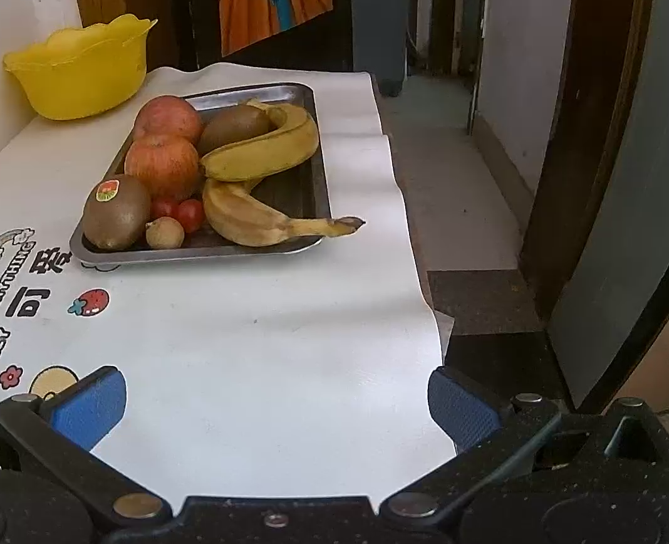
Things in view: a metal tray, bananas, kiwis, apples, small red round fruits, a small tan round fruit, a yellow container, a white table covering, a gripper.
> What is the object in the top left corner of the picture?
It is a yellow bowl with a wavy rim.
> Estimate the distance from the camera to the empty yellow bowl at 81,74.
~459 mm
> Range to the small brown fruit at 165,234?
~324 mm
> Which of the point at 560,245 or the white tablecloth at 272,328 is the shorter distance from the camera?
the white tablecloth at 272,328
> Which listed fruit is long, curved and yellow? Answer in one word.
Bananas
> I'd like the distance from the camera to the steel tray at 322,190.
~372 mm
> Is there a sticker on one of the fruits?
Yes, one of the fruits has a sticker on it.
